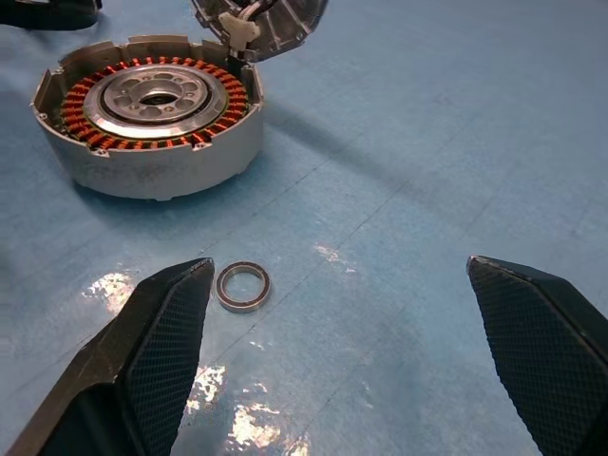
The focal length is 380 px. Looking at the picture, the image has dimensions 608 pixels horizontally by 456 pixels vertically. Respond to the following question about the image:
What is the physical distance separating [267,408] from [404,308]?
0.063m

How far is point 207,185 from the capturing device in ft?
0.531

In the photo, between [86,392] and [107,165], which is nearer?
[86,392]

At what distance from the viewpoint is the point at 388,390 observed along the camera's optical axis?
0.126 meters

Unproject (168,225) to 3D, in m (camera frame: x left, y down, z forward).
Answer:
(0.057, -0.001, 0.162)

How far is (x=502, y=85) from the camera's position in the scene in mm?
259

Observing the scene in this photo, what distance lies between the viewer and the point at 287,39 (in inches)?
6.57

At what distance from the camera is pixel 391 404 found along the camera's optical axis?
12.4 cm

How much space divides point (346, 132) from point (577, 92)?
18.3 centimetres

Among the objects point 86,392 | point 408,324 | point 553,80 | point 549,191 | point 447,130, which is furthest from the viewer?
point 553,80

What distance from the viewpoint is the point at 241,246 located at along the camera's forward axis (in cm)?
15.8

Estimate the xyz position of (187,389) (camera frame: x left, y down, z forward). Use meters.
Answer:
(0.025, 0.036, 0.083)

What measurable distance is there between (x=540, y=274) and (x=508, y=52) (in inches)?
11.09

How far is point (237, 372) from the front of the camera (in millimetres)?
127

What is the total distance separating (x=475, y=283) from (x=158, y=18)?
0.292m

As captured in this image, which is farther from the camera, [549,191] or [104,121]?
[549,191]

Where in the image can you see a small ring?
(241, 286)

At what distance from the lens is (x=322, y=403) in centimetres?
12.3
